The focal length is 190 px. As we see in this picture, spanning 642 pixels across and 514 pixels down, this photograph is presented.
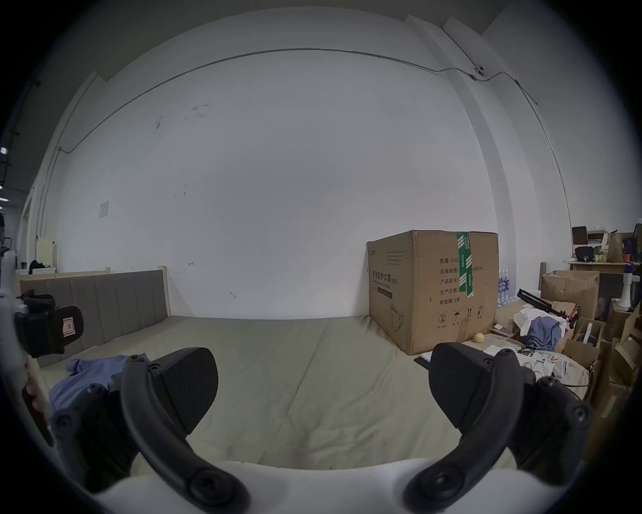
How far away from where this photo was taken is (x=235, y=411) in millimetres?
360

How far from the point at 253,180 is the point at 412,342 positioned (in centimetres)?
135.0

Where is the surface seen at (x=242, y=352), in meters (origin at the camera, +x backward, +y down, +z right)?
(-0.716, 0.411, -0.340)

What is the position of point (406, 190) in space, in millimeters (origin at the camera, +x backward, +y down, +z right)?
(-1306, -514, 659)

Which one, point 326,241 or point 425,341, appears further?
point 326,241

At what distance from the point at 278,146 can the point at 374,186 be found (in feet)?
2.539

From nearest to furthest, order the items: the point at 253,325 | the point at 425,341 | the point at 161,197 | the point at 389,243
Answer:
the point at 425,341, the point at 389,243, the point at 253,325, the point at 161,197

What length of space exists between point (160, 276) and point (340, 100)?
6.730ft

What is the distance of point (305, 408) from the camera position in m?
0.397

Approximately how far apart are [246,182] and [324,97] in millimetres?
1028

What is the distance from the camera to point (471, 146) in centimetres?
139.3

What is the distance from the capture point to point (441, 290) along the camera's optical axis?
2.139 feet

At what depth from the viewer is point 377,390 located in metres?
0.462

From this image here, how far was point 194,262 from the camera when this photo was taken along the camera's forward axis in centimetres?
119.0

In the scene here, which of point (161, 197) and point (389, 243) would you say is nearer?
point (389, 243)

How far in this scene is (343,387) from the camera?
49.1cm

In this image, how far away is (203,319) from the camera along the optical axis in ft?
3.670

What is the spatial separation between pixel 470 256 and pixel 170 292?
191.6cm

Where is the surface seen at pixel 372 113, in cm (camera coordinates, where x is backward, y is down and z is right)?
(-130.1, -124.1, 44.6)

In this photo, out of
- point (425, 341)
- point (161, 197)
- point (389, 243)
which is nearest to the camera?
point (425, 341)

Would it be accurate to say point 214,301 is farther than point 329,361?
Yes

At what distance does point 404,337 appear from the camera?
0.710m

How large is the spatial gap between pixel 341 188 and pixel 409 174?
0.587 meters
